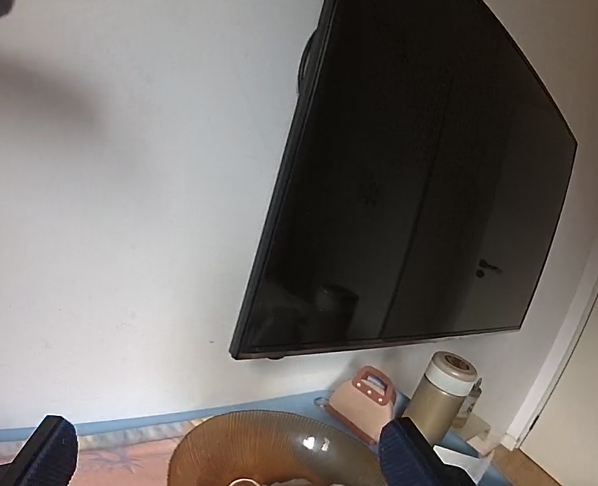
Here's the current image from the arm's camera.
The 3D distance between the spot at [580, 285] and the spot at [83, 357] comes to 242.9 centimetres.
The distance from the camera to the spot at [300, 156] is 40.5 centimetres.
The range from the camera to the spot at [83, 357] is 43.0 centimetres.
